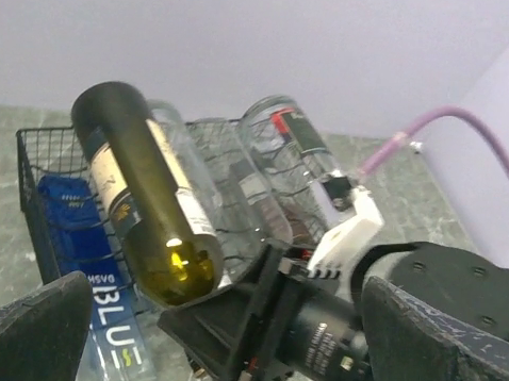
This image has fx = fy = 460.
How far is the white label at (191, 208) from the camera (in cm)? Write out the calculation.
Physical size: about 4.3 cm
Edge pixels: (181, 188), (205, 234)
Size in pixels = sqrt((205 - 181)^2 + (234 - 188)^2) = 52 px
Distance = focal length * physical size / size in pixels = 460 * 4.3 / 52 = 38.0 cm
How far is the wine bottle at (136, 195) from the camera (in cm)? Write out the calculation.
Physical size: about 6.8 cm
Edge pixels: (106, 208), (185, 175)
Size in pixels = sqrt((185 - 106)^2 + (208 - 175)^2) = 86 px
Distance = focal length * physical size / size in pixels = 460 * 6.8 / 86 = 36.4 cm
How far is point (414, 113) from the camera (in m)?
0.974
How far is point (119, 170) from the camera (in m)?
0.372
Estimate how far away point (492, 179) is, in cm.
91.5
